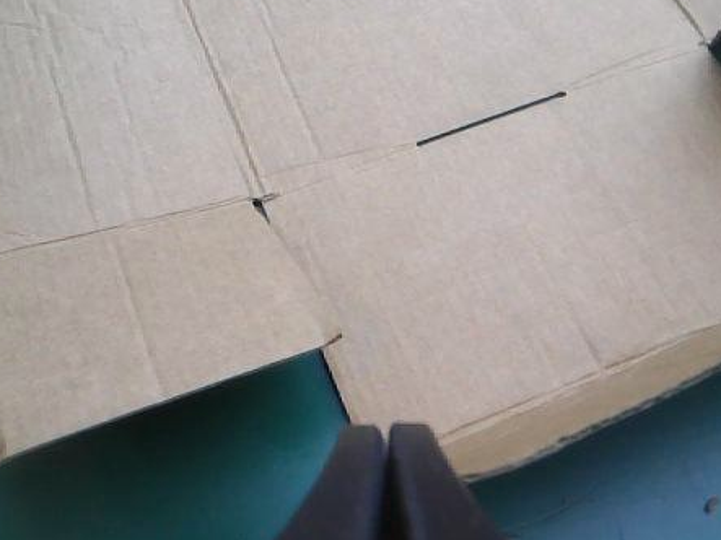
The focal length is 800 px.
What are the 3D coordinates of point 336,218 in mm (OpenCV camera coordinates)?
(-8, -17, 263)

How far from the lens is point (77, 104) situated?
27.8 centimetres

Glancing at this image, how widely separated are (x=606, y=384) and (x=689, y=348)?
26mm

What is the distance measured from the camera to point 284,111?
0.282 metres

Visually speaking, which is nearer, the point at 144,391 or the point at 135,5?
the point at 144,391

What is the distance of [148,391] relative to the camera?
20.4 centimetres

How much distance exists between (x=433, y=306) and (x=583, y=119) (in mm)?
89

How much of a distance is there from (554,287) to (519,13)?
0.366 feet

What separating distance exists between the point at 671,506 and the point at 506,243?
0.299 ft

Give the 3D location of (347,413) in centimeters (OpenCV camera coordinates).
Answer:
(-0.4, 4.2, 23.5)

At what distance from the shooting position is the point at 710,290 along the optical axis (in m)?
0.250

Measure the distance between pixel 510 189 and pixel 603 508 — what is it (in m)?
0.104

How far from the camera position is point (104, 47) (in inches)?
11.41

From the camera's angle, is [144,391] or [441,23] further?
[441,23]

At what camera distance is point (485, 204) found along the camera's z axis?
26.4 cm

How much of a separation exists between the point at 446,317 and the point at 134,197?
108 mm

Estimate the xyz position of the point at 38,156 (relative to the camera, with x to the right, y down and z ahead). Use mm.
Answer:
(-105, -37, 268)

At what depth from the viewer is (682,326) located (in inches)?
9.63

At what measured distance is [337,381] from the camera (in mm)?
239

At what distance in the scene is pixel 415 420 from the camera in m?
0.233
